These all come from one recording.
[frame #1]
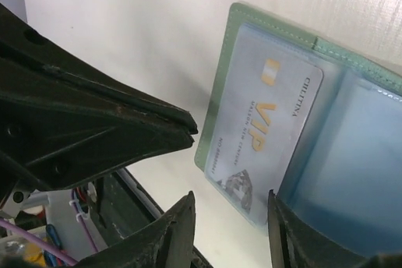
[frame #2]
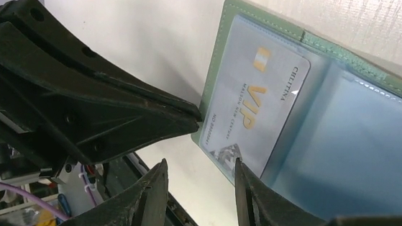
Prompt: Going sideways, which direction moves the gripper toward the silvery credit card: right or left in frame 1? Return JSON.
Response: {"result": "right"}

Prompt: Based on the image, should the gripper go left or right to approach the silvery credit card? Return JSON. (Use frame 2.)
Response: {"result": "right"}

